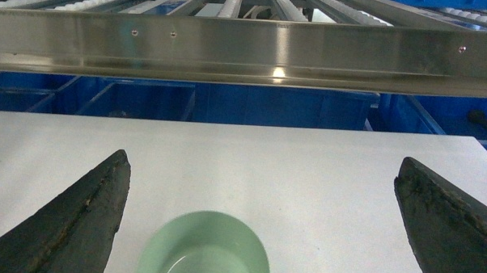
(1) For a student exercise: find the displacement, in the gripper frame, from the fingertips to the green bowl. Report lengths in centimetres.
Solution: 4.3 cm left / 24.5 cm down / 13.8 cm forward.
